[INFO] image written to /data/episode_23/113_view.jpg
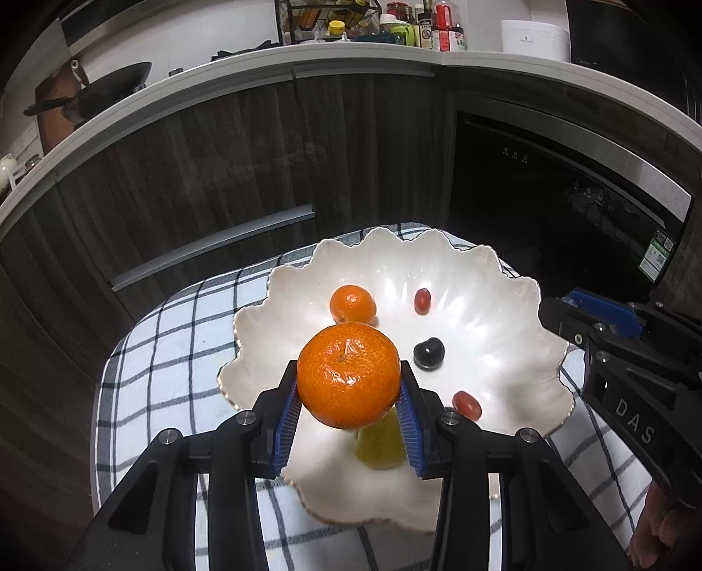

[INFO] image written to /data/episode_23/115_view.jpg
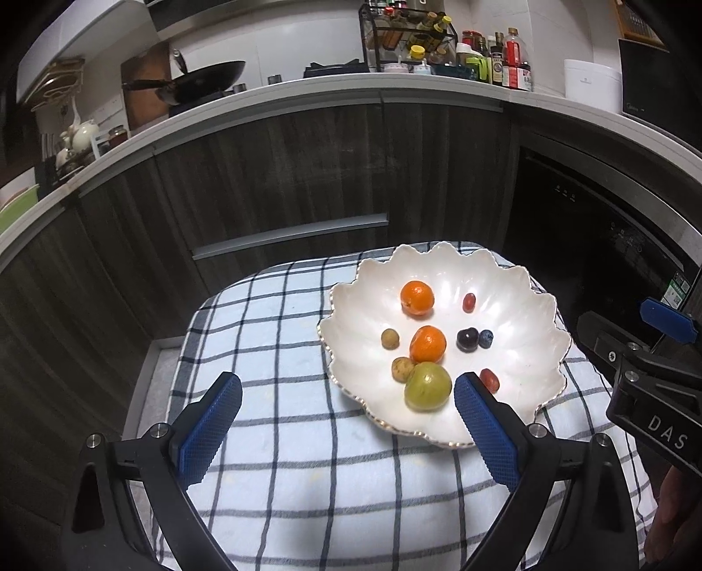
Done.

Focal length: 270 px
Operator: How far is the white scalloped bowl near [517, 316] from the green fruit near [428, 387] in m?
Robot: 0.18 m
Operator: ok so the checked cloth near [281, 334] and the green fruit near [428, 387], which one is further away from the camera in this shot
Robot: the checked cloth
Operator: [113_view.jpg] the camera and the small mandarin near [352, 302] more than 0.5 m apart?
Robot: no
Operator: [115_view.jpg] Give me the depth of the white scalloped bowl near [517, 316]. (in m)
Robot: 0.31 m
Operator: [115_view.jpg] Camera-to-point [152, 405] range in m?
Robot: 0.78 m
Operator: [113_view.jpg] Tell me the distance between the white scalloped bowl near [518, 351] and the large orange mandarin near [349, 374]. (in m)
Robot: 0.20 m
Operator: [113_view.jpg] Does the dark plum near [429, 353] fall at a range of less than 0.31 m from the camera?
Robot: yes
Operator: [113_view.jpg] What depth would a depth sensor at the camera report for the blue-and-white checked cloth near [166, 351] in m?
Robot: 0.28 m
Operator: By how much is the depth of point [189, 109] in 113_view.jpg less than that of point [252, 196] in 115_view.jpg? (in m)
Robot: 0.27 m
